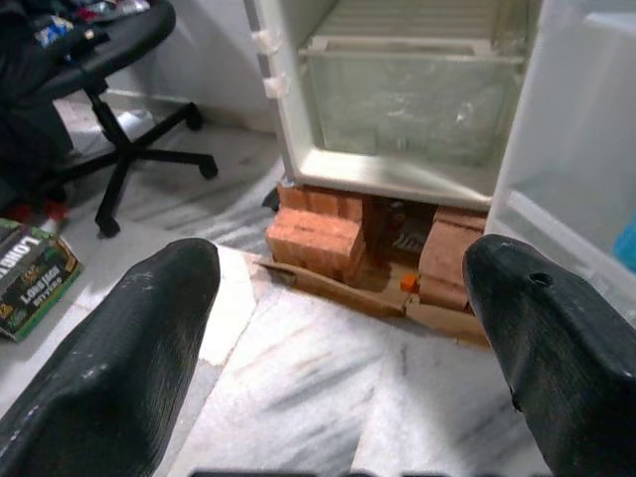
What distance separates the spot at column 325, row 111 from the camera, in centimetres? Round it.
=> About 81 cm.
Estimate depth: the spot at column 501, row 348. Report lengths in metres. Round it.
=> About 0.08 m.
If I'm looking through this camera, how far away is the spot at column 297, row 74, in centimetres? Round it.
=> About 75 cm.
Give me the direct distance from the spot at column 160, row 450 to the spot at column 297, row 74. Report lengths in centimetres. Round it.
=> About 76 cm.
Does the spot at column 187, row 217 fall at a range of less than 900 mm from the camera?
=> No.
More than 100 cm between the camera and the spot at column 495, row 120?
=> No.
